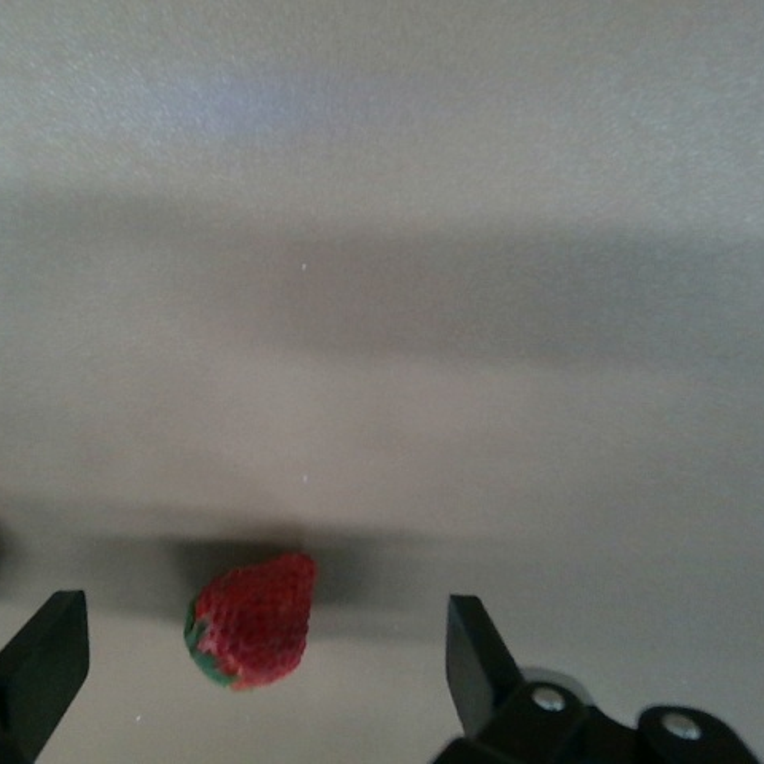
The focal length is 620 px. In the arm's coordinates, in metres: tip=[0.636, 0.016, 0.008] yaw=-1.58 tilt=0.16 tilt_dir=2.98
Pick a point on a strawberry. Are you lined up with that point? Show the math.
Strawberry: at (255, 618)
Going straight down, the gripper lands at: (273, 608)
Gap right in the image ≈ -0.004 m
Gap up in the image ≈ 0.004 m
Image right, in the arm's axes = (cos(yaw), sin(yaw)) = (cos(-1.58), sin(-1.58)) = (-0.009, -1.000)
Image up, in the arm's axes = (-sin(yaw), cos(yaw)) = (1.000, -0.009)
Move = gap right · image right + gap up · image up = -0.004 · (-0.009, -1.000) + 0.004 · (1.000, -0.009) = (0.004, 0.004) m
Target = tip + move = (0.636, 0.016) + (0.004, 0.004) = (0.640, 0.020) m
Distance to move = √(0.004² + 0.004²) = 0.006 m
Lined up (within 0.02 m)? 0.006 < 0.02, so yes
